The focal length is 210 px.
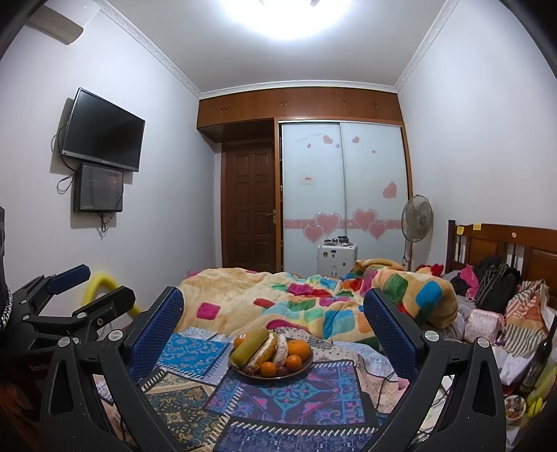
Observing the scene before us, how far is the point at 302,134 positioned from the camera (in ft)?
7.329

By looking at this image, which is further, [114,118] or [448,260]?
[448,260]

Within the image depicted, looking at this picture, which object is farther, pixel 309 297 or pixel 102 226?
pixel 102 226

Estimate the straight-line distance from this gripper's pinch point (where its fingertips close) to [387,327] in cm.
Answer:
7.1

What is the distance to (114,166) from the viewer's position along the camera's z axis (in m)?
1.113

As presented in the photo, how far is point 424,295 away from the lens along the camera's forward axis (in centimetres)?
57.2

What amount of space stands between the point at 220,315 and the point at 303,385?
495 mm

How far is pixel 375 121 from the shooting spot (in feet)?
6.673

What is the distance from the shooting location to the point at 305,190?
2.269 m

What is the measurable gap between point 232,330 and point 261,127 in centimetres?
241.2

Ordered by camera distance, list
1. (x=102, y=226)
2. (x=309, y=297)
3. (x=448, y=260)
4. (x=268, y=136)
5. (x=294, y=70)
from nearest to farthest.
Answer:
(x=309, y=297) < (x=102, y=226) < (x=448, y=260) < (x=294, y=70) < (x=268, y=136)

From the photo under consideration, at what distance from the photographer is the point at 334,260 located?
6.132ft

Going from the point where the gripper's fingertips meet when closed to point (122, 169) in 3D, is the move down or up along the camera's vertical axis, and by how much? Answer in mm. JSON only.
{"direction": "up", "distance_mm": 465}

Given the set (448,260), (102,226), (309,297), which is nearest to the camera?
(309,297)

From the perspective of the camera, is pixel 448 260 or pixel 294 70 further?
pixel 294 70

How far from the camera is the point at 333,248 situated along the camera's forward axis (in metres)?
1.886

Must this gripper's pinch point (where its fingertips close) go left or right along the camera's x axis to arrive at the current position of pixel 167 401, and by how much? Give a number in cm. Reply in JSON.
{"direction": "left", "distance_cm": 19.3}

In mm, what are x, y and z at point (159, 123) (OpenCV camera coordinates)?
(-1068, -1012, 1654)

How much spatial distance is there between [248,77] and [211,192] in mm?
1647

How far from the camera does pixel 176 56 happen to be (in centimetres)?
145.8

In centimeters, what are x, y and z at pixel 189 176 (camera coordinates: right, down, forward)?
(-96.1, -62.5, 232.9)

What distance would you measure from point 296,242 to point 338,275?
63.4 centimetres

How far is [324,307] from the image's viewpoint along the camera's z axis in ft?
2.606

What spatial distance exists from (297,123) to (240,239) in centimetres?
170.9

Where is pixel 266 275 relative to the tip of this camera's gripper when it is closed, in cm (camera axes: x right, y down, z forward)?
(-3.3, 23.2, 112.8)

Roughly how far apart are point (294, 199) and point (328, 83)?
4.894ft

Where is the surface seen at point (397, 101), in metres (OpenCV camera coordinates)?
(1.537, -1.593, 1.961)
